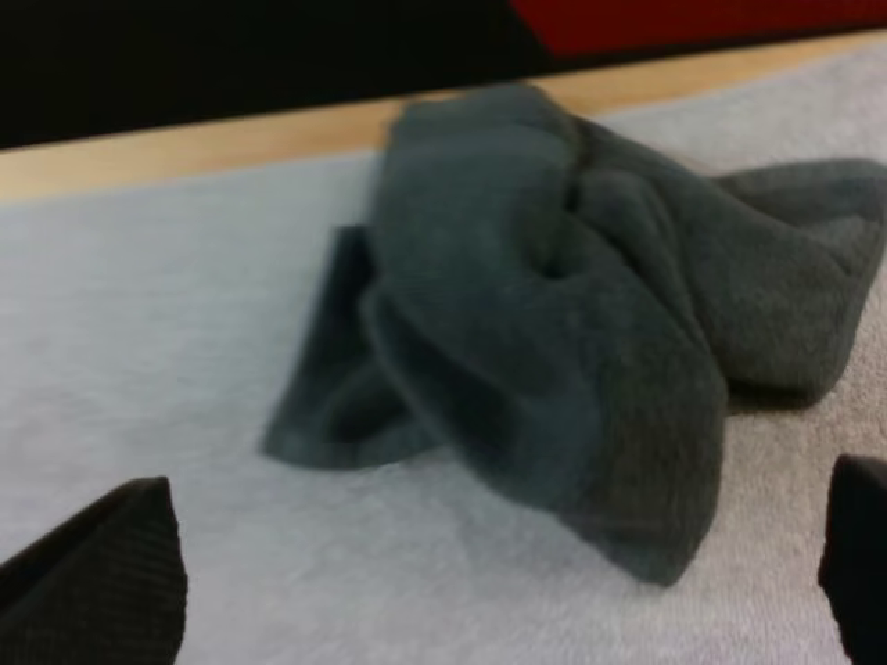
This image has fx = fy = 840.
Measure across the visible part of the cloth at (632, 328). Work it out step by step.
Actual size ≈ 21.8 cm
Opposite edges: (343, 233), (823, 392)
Apparent size = √((823 - 343)² + (392 - 233)²) = 506 px
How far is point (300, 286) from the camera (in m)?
0.429
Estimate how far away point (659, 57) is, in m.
0.438
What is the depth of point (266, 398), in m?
0.407
